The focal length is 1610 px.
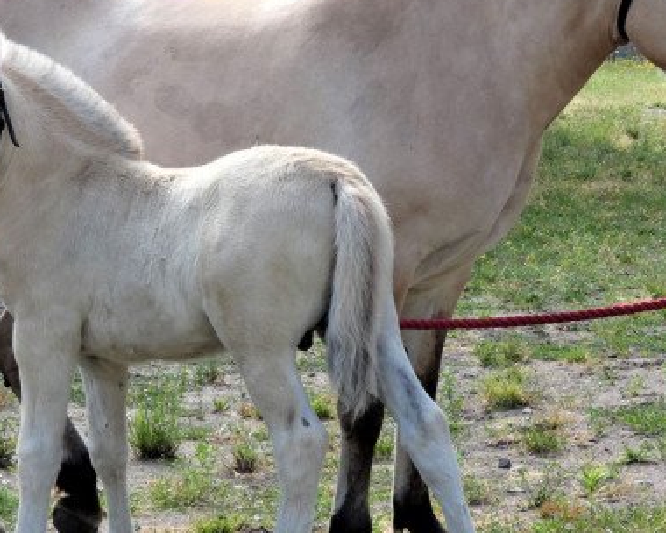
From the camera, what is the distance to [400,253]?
15.7 feet

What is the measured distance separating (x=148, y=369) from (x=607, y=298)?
2.81 metres

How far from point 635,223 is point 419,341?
6.46 meters

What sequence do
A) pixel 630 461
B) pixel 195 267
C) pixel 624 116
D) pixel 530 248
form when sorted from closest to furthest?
pixel 195 267
pixel 630 461
pixel 530 248
pixel 624 116

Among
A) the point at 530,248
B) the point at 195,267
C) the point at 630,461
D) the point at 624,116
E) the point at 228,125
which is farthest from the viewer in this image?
the point at 624,116

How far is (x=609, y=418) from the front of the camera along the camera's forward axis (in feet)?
21.9

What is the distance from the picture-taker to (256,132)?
5.06 m

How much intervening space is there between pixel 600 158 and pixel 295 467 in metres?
11.2

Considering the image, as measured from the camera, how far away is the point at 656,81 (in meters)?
23.0

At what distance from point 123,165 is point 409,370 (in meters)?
1.00

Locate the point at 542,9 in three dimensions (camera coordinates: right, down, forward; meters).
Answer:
(0.64, -0.79, 4.95)

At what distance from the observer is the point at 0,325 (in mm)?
5822

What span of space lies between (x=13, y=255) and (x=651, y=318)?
4946 millimetres

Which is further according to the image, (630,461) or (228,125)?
(630,461)

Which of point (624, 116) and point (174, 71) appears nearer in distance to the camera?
point (174, 71)

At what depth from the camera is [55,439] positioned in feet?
14.1

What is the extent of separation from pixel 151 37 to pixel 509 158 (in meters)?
1.34

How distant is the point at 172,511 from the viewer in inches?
217

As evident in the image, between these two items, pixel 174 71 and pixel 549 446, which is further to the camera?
pixel 549 446

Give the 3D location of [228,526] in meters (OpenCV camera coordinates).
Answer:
(-0.34, 0.84, 5.20)

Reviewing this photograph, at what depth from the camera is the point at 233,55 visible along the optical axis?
5210mm

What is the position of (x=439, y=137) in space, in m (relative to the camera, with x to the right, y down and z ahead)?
(0.32, -0.39, 4.85)

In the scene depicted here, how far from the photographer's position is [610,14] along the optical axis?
491 centimetres
